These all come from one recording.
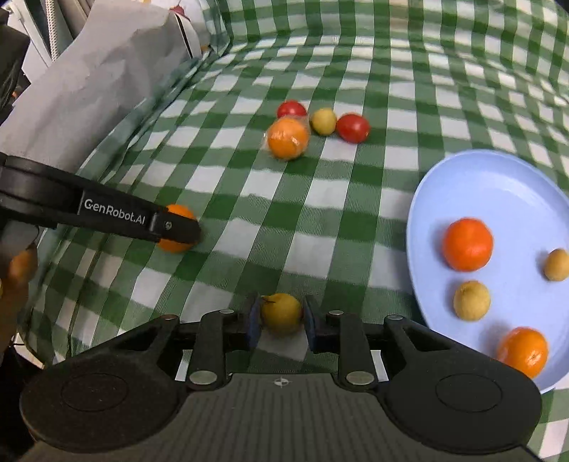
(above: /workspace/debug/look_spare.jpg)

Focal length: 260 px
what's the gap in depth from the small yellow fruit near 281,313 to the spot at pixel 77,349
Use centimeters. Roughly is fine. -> Roughly 5 cm.
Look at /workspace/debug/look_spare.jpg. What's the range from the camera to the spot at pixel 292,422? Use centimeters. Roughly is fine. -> About 4 cm from the camera.
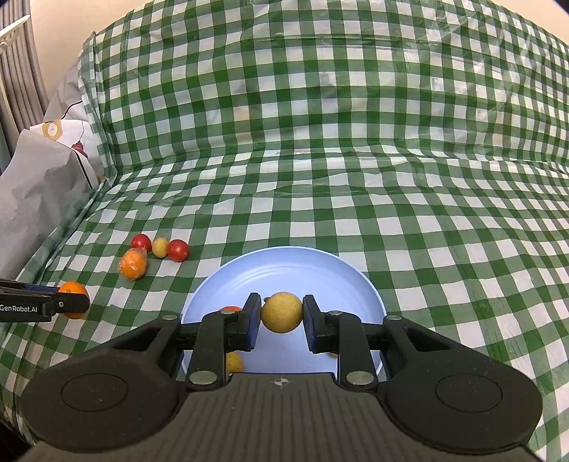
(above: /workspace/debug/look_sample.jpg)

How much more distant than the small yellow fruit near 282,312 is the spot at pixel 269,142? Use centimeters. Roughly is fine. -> Depth difference is 43 cm.
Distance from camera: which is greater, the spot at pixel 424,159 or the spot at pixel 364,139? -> Farther: the spot at pixel 364,139
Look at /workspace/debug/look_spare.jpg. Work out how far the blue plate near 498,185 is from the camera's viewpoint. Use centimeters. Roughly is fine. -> About 18 cm.
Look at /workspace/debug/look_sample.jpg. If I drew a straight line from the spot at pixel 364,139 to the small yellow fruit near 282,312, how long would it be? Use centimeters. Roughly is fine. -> Looks like 51 cm.
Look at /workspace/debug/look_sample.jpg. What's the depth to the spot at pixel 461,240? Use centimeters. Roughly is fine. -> 32 cm.
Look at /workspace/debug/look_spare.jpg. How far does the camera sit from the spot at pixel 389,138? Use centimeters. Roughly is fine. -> Its depth is about 24 cm.
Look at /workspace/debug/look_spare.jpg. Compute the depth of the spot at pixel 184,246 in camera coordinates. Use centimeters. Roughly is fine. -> Looks like 20 cm.
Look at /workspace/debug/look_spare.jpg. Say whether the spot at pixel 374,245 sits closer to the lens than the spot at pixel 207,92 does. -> yes
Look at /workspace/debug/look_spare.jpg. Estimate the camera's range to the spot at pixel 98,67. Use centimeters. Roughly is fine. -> Roughly 24 cm from the viewpoint.
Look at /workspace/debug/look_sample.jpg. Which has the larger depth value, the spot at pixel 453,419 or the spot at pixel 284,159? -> Probably the spot at pixel 284,159.
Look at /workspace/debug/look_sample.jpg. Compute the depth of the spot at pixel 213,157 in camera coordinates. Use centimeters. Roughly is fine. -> Roughly 55 cm.
